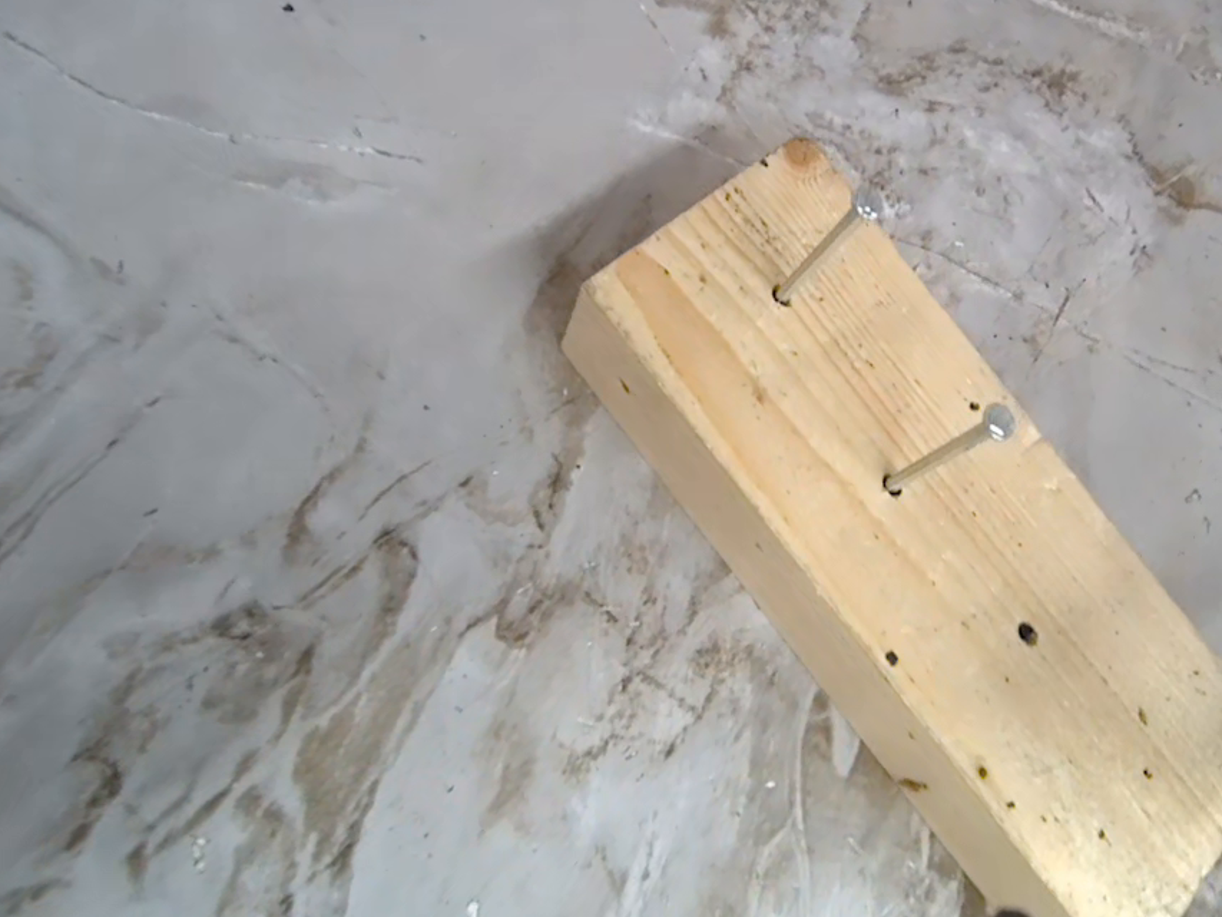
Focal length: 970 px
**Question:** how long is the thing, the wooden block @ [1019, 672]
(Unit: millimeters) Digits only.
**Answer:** 196

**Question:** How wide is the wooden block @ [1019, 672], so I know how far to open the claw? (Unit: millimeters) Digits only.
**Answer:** 83

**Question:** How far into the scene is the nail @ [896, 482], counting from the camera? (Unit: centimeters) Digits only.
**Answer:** 23.2

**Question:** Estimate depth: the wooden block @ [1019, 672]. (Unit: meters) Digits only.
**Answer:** 0.233

